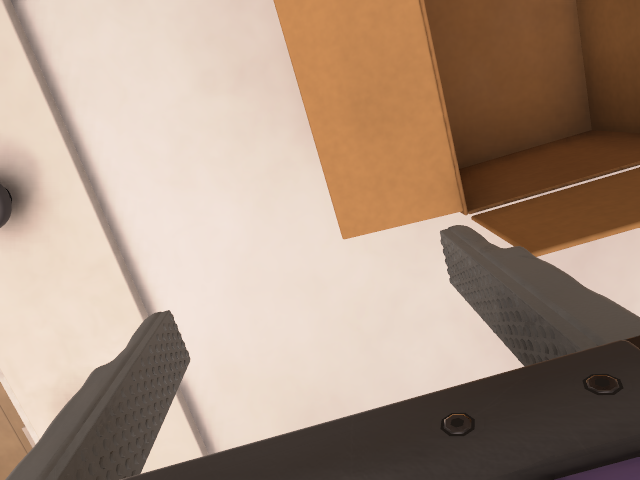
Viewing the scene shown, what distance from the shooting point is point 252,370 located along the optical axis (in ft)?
1.63

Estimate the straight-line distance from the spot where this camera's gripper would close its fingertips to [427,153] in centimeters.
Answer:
13.2

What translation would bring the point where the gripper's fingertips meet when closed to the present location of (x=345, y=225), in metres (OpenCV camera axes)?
(0.020, -0.032, 0.107)

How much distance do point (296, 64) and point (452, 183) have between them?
0.379 ft

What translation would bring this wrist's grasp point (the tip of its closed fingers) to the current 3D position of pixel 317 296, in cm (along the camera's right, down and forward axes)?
(0.1, 3.6, 29.2)

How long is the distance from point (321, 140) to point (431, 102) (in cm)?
6.7

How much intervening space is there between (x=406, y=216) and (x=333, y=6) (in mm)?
127

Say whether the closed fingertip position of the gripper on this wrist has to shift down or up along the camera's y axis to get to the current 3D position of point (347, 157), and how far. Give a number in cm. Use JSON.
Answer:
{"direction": "up", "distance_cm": 7.3}

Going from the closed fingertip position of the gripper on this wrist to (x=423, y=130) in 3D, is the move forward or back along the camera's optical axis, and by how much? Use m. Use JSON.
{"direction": "forward", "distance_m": 0.082}

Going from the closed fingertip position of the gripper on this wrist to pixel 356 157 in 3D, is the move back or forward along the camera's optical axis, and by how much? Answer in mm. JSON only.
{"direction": "forward", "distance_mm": 92}

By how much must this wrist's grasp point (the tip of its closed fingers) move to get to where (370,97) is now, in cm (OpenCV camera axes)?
(3.3, -10.6, 8.0)

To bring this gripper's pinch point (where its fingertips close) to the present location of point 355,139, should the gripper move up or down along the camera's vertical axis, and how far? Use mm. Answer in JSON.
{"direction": "up", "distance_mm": 83}

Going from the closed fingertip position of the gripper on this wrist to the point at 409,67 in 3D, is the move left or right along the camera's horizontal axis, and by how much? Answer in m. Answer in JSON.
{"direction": "right", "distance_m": 0.054}

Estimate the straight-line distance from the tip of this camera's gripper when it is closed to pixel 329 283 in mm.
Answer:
290

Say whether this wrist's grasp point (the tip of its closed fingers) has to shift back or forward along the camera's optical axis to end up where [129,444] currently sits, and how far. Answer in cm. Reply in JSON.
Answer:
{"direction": "back", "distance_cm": 5.7}

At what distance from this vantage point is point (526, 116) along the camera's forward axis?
389mm

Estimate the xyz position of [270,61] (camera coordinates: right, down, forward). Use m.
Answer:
(-0.045, -0.162, 0.413)

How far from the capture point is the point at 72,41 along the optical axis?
1.320 ft

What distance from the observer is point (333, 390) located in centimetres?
50.8

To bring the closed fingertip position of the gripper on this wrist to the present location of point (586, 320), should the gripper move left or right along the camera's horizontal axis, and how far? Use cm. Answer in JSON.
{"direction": "right", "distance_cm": 5.9}
